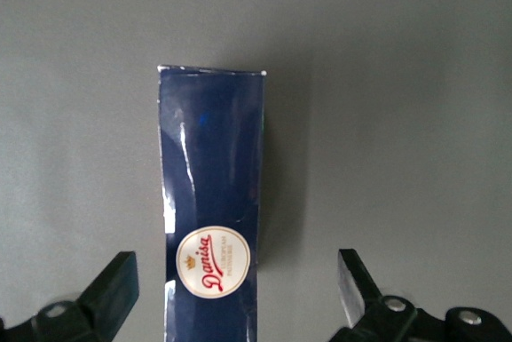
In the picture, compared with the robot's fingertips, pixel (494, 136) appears higher.
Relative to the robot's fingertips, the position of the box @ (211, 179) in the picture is higher.
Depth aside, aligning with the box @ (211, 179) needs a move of 0.3in left and 1.6in up.
